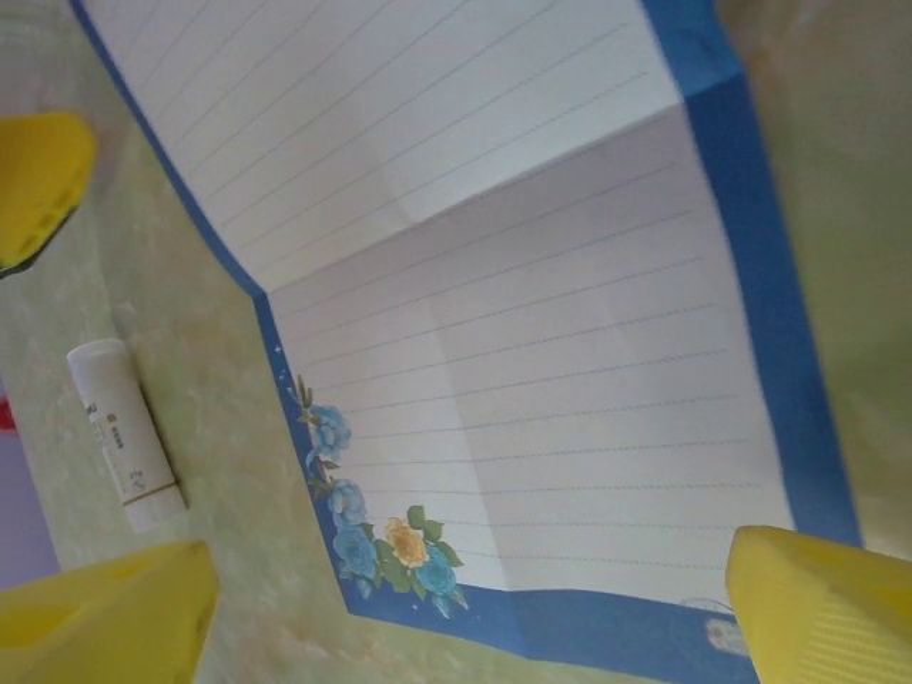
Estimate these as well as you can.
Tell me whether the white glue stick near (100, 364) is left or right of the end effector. Left.
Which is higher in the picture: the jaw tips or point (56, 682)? The jaw tips.
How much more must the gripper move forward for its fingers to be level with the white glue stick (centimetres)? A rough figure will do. 18 cm.
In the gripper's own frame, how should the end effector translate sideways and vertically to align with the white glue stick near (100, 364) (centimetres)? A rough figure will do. Left by 18 cm / down by 5 cm.
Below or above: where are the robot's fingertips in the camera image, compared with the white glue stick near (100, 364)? Below.
